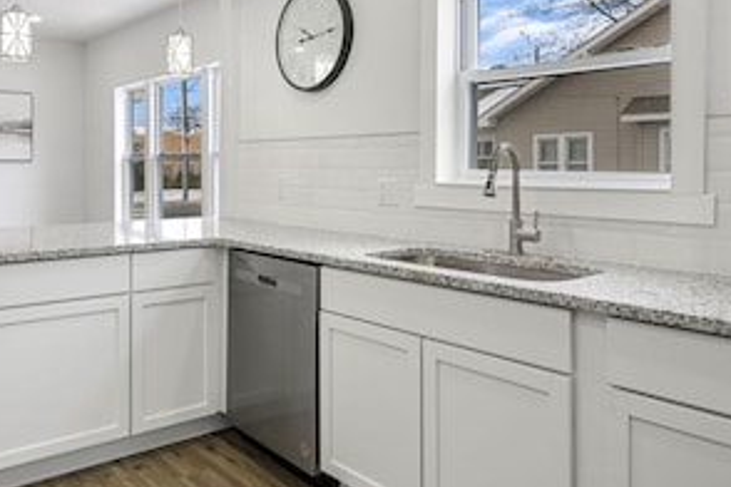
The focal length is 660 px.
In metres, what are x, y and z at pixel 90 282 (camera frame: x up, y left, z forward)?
(-0.15, 1.07, 2.40)

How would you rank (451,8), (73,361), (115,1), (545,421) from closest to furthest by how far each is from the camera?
(545,421)
(73,361)
(451,8)
(115,1)

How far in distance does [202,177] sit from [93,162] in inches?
93.9

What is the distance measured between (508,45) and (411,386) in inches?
57.9

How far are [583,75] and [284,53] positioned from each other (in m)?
1.56

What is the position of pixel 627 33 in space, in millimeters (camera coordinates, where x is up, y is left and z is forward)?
(757, -893, 2486)

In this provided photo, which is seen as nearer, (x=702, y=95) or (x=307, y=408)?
(x=702, y=95)

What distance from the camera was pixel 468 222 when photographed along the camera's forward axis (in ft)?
8.99

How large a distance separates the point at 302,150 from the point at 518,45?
1.21 m

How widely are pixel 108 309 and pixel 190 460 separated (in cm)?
74

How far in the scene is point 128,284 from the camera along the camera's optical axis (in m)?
2.52

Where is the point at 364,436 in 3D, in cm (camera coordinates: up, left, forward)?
(-64, 3, 232)

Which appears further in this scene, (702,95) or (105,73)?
(105,73)

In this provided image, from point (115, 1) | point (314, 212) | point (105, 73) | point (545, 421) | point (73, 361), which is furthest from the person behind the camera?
point (105, 73)

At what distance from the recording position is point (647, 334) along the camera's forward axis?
1.65 meters

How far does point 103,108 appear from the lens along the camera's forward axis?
6794 mm

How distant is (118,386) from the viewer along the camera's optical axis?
255 cm

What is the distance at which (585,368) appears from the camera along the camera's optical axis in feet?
5.78

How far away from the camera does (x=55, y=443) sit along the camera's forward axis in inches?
94.3

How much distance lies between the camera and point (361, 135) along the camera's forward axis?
3142 millimetres

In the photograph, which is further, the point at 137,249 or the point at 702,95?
the point at 137,249

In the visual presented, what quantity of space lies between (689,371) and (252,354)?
1639 millimetres

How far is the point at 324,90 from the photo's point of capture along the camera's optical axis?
329 centimetres
